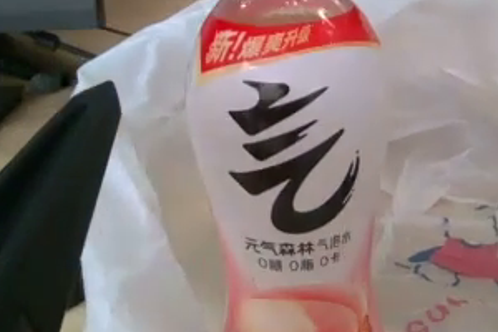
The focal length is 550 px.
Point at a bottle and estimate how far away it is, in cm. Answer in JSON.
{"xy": [286, 110], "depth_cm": 14.4}
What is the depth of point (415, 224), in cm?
33.7
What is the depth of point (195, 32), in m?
0.254
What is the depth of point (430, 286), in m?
0.292
